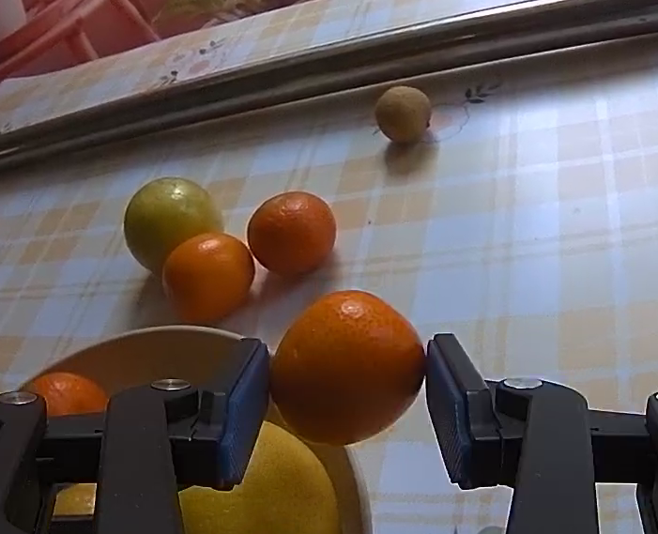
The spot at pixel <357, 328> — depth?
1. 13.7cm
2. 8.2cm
1. 13.7cm
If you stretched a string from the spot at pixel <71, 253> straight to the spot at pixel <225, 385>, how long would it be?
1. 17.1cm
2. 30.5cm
2. 30.5cm
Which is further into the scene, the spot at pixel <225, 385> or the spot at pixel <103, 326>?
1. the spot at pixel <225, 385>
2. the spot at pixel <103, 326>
2. the spot at pixel <103, 326>
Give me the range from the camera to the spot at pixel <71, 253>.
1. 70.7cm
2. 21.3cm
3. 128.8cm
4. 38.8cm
4. 38.8cm
